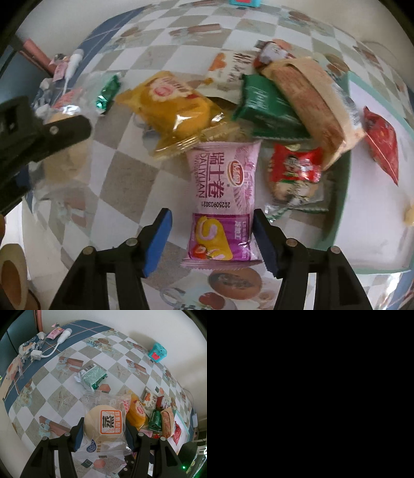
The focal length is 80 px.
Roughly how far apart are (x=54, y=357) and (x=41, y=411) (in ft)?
0.619

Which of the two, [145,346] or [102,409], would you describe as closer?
[102,409]

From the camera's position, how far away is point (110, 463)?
158 millimetres

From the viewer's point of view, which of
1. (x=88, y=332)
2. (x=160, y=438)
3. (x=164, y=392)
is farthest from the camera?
(x=88, y=332)

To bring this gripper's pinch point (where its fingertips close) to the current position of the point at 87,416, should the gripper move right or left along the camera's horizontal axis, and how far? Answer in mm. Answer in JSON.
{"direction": "left", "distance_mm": 20}

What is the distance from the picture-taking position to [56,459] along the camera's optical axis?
0.432 ft

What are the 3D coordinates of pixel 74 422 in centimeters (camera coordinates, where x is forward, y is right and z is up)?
(17.4, -6.7, -5.6)

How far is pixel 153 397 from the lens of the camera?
0.722ft

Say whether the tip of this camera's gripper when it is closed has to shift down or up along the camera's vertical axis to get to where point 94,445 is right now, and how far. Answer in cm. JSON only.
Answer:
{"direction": "down", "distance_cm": 1.9}

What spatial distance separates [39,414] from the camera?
0.157 m

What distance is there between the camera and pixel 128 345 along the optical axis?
1.037ft

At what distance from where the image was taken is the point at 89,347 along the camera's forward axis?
0.256 m

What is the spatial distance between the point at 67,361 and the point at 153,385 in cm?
32.7

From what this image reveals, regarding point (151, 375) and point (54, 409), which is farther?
point (151, 375)

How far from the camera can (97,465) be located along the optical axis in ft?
0.492

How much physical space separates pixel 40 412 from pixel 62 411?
69 millimetres

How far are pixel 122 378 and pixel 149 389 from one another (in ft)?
0.372

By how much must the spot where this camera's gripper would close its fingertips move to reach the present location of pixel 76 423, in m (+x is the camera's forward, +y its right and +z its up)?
(0.044, -0.063, -0.024)

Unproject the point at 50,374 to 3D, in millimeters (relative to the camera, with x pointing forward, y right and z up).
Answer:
(195, -157, 73)

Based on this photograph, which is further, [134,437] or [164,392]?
[164,392]

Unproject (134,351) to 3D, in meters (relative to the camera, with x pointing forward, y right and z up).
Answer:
(0.308, 0.151, 0.225)

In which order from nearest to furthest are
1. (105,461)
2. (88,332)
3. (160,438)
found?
(160,438), (105,461), (88,332)

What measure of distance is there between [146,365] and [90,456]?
14.67 inches

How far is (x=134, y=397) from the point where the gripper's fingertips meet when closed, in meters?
0.099

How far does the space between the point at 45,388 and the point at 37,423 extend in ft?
0.333

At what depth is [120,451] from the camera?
0.083 m

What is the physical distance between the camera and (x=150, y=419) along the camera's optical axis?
19.3 centimetres
